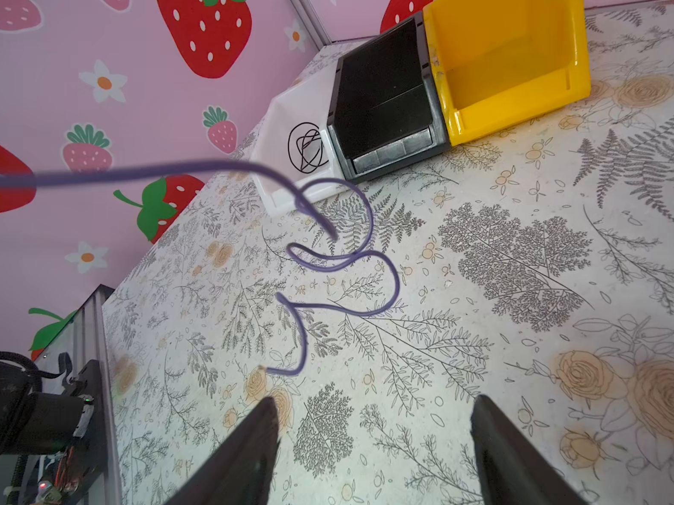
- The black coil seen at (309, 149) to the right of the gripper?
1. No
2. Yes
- 1
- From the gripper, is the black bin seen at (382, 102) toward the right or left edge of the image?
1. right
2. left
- 1
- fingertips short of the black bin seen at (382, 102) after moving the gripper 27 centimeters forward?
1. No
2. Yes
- 2
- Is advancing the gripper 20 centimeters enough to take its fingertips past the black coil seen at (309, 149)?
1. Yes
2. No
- 2
